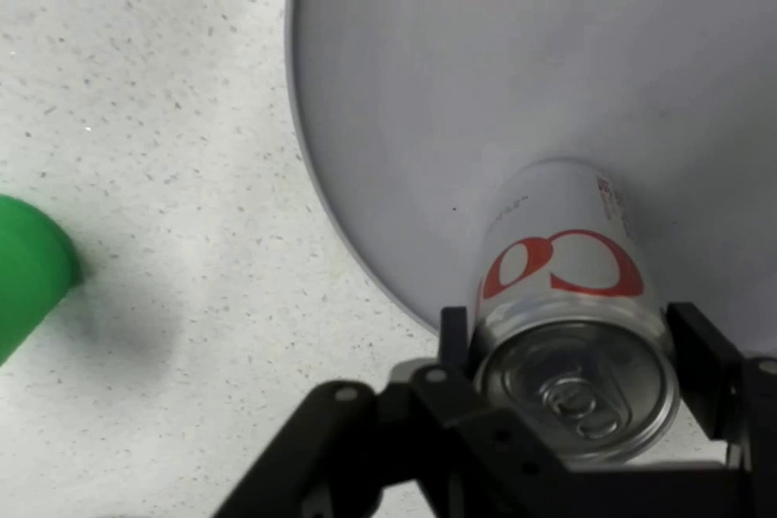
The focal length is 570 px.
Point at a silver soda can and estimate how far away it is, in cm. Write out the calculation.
Position in the image: (571, 338)
Opposite edges: (474, 329), (658, 300)
Span in the image = √((658 - 474)² + (329 - 300)²) = 186 px
Real span ≈ 5.1 cm
Distance = focal length · real span / span in the image = 570 · 5.1 / 186 = 15.6 cm
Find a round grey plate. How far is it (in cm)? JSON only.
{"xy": [762, 114], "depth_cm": 21.2}
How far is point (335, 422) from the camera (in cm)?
10.6
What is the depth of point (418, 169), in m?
0.232
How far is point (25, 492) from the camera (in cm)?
36.0
